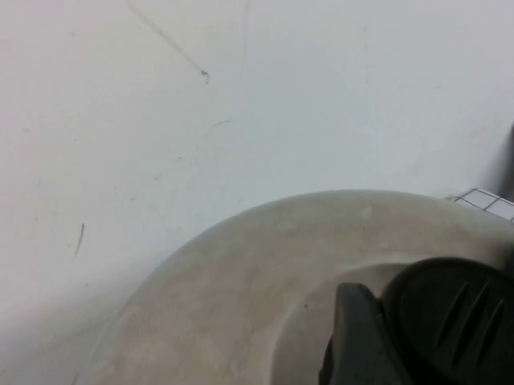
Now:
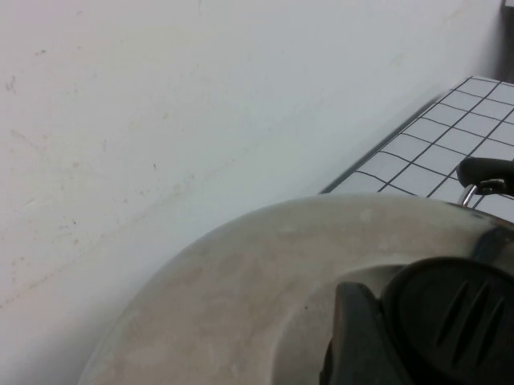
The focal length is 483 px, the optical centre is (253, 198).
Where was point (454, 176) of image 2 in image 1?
hidden
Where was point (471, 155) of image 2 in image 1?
hidden
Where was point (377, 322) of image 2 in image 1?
on the gripper
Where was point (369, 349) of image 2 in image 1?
on the gripper
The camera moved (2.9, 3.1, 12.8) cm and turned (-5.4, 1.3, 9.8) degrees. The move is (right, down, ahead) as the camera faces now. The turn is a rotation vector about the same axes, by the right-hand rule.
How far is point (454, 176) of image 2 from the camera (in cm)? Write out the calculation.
Same point in image 1: hidden, so can't triangulate
Depth by eye ≈ 42.1 cm
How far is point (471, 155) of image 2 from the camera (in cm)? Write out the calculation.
Same point in image 1: hidden, so can't triangulate
Depth by eye ≈ 44.6 cm
